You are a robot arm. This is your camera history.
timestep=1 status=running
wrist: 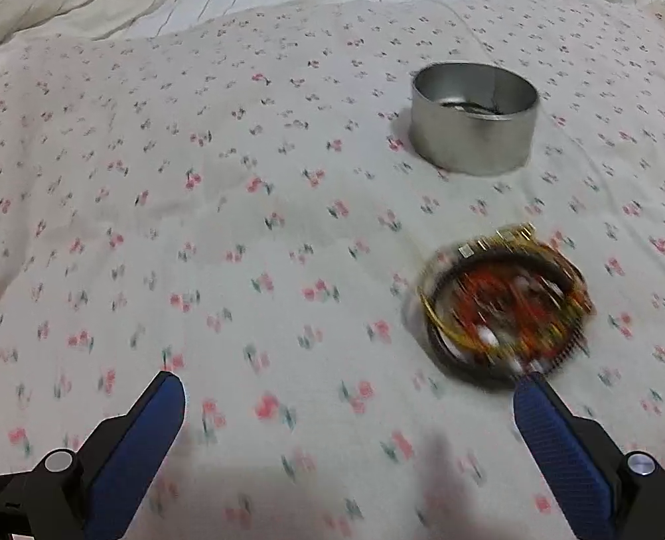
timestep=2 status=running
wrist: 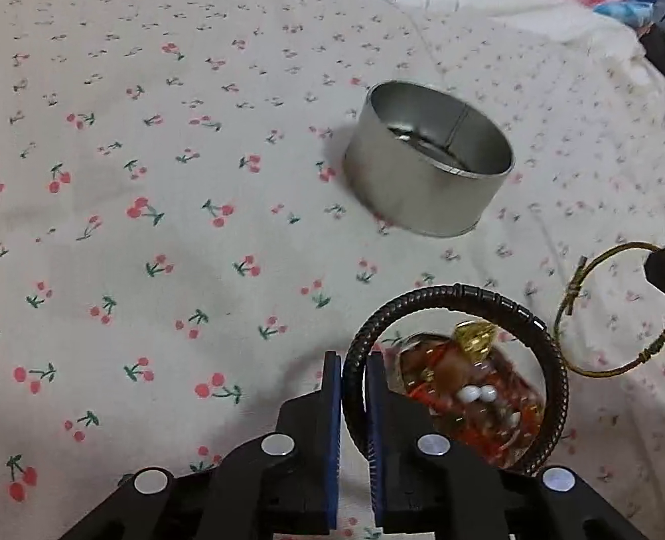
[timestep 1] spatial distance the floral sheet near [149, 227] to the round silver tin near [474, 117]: 23.3 cm.
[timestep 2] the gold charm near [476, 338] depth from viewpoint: 17.9 cm.
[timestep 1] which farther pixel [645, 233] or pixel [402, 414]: Pixel [645, 233].
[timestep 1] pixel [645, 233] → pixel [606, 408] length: 14.7 cm.
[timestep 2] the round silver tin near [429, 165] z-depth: 20.2 cm.
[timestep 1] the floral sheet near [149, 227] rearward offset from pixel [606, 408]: 10.8 cm.
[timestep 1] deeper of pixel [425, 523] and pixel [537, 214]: Pixel [537, 214].
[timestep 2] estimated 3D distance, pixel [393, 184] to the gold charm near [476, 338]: 9.5 cm.
